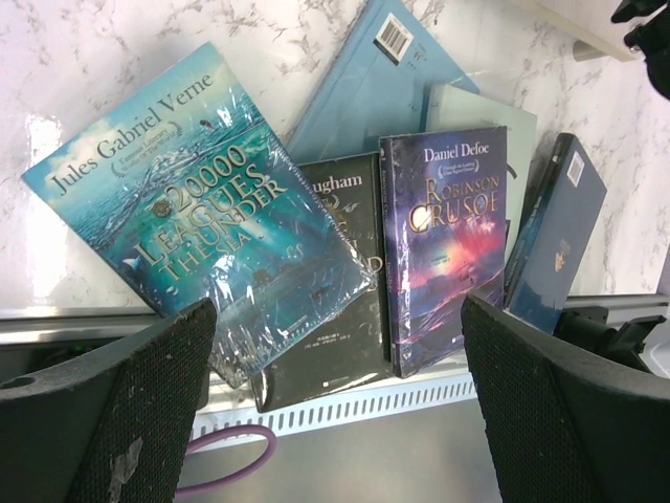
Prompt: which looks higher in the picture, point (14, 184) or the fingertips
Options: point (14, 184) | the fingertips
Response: point (14, 184)

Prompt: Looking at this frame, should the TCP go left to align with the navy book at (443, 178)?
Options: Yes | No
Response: No

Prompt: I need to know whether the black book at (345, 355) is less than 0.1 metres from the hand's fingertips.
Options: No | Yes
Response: No

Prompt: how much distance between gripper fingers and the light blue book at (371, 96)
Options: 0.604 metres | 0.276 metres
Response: 0.276 metres

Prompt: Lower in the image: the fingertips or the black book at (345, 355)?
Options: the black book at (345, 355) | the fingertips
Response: the black book at (345, 355)

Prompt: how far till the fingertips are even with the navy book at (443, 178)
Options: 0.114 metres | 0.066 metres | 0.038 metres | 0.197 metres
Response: 0.197 metres

